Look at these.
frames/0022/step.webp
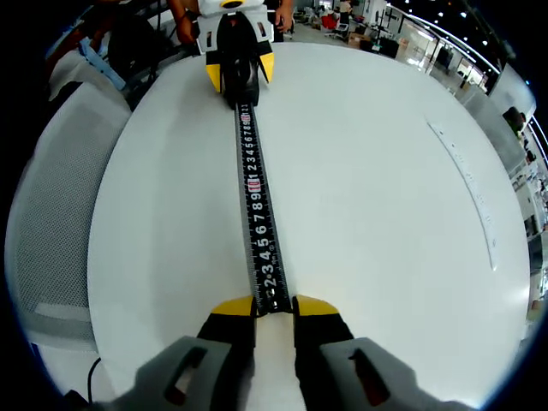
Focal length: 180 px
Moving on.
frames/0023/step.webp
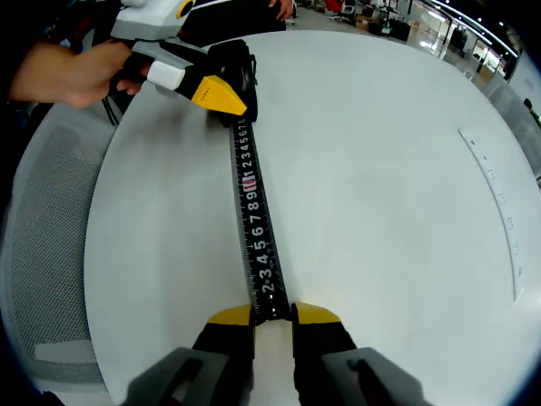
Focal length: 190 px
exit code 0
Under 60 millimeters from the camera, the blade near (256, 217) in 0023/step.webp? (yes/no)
no

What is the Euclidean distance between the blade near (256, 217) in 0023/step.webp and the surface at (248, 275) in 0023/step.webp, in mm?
My estimate is 39 millimeters.

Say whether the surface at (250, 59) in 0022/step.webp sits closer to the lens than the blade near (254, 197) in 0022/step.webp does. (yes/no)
no

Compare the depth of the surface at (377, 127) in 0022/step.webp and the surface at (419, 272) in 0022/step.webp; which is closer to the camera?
That's the surface at (419, 272) in 0022/step.webp.

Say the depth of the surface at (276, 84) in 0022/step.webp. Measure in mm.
247 millimeters.

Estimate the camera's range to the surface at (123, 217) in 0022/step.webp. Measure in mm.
It's roughly 153 millimeters from the lens.

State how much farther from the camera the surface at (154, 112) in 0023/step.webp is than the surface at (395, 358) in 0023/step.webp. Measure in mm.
Around 155 millimeters deeper.

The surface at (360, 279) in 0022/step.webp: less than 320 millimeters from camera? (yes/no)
yes

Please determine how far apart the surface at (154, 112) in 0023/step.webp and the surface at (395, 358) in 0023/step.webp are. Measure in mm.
I get 430 millimeters.

